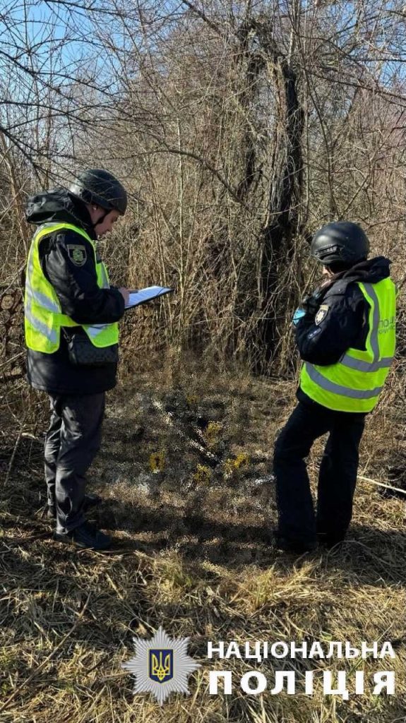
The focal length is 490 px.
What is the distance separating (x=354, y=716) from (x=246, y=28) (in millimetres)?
5638

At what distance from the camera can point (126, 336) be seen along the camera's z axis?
5.35 metres

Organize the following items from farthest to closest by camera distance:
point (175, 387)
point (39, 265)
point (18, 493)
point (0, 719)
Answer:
point (175, 387) → point (18, 493) → point (39, 265) → point (0, 719)

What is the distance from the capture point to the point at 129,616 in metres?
2.33

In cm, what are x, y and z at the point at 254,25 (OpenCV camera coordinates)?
(52, -336, 486)

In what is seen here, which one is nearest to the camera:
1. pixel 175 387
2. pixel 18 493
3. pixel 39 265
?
pixel 39 265

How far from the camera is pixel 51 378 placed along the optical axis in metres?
2.44

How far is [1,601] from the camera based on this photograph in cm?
235

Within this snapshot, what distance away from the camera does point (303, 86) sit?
4.82 metres

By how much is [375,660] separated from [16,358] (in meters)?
2.83

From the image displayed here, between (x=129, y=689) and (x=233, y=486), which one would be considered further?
(x=233, y=486)

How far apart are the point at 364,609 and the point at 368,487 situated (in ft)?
3.91

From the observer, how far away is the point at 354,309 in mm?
2305

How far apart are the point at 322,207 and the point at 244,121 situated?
1.23m

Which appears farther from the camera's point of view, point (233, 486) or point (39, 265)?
point (233, 486)

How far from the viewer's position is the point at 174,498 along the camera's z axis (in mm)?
3340

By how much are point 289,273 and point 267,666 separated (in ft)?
12.8

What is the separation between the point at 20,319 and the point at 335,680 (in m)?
2.92

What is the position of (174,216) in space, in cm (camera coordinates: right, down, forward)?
(-32, -161, 539)

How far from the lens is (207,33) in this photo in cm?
501

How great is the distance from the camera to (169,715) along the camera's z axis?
188 centimetres

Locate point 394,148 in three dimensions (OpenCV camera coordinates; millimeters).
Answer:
(1607, -1788, 4078)

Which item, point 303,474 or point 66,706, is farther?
point 303,474
